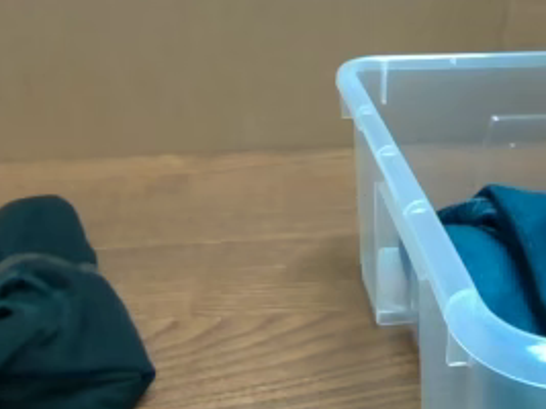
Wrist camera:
Compute the depth of the surface at <358, 1> in camera coordinates. Answer in mm. Digits only. 581
please estimate depth for the surface at <440, 281>
Answer in mm. Digits only. 200
What is the distance between the camera and the surface at <289, 93>, in mm? Digits only. 615
How far does the surface at <64, 381> lie from the point of view of this shot, in mm? Digits only. 318
Find the distance between the surface at <510, 5> and the camera. Answer in mm. Digits only. 587
